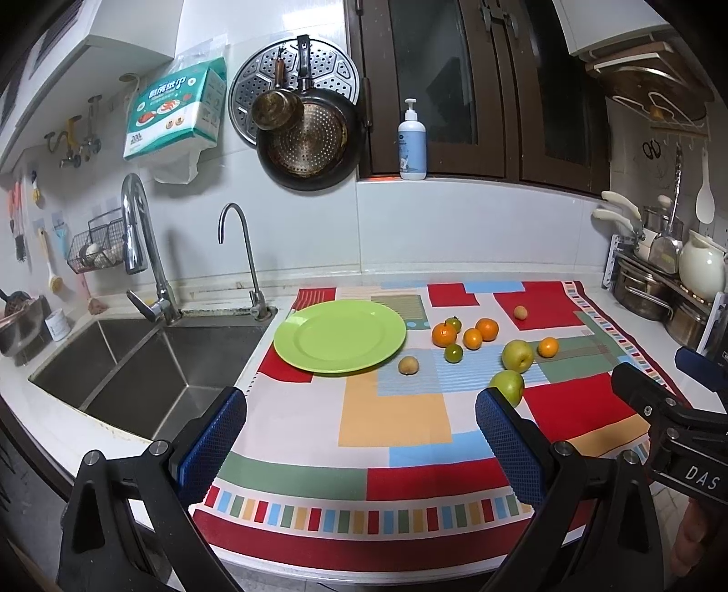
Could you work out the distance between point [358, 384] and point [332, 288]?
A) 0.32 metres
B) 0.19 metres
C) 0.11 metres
A
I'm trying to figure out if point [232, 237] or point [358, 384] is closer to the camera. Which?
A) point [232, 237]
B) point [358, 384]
B
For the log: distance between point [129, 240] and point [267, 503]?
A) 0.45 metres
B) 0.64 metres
A
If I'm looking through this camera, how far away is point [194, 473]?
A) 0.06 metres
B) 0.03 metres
A
